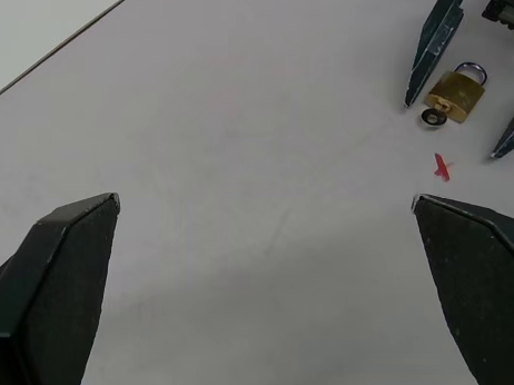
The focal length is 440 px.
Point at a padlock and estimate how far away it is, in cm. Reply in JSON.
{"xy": [456, 94], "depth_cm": 23.4}
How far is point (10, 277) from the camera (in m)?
0.07
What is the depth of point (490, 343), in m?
0.07
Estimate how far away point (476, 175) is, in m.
0.22
